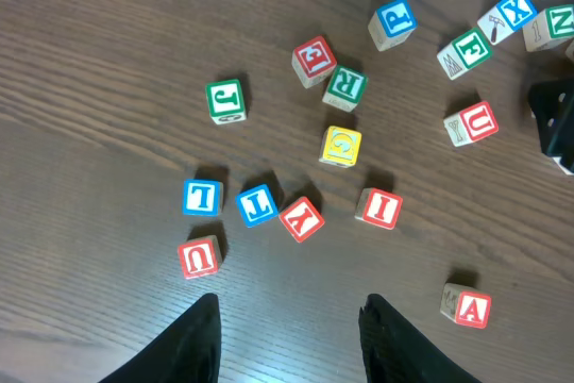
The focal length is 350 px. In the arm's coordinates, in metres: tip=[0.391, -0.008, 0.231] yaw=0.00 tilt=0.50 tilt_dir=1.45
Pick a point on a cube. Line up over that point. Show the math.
Cube: at (378, 206)
Going straight down, the gripper lands at: (270, 236)
Error right in the picture ≈ 0.095 m
Error up in the picture ≈ 0.030 m
Picture right, in the arm's axes = (cos(yaw), sin(yaw)) = (cos(0.00), sin(0.00)) = (1.000, 0.000)
Picture up, in the arm's axes = (-sin(yaw), cos(yaw)) = (0.000, 1.000)
Move = error right × picture right + error up × picture up = 0.095 × (1.000, 0.000) + 0.030 × (0.000, 1.000) = (0.095, 0.030) m
Target = tip + move = (0.391, -0.008) + (0.095, 0.030) = (0.486, 0.022) m
Distance to move = √(0.095² + 0.030²) = 0.100 m
Lined up to begin with (within 0.02 m)? 0.100 ≥ 0.02, so no
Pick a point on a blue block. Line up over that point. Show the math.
Blue block: at (256, 203)
Going straight down, the gripper lands at: (270, 236)
Error right in the picture ≈ -0.013 m
Error up in the picture ≈ 0.031 m
Picture right, in the arm's axes = (cos(yaw), sin(yaw)) = (cos(0.00), sin(0.00)) = (1.000, 0.000)
Picture up, in the arm's axes = (-sin(yaw), cos(yaw)) = (0.000, 1.000)
Move = error right × picture right + error up × picture up = -0.013 × (1.000, 0.000) + 0.031 × (0.000, 1.000) = (-0.013, 0.031) m
Target = tip + move = (0.391, -0.008) + (-0.013, 0.031) = (0.378, 0.023) m
Distance to move = √((-0.013)² + 0.031²) = 0.034 m
Lined up to begin with (within 0.02 m)? 0.034 ≥ 0.02, so no
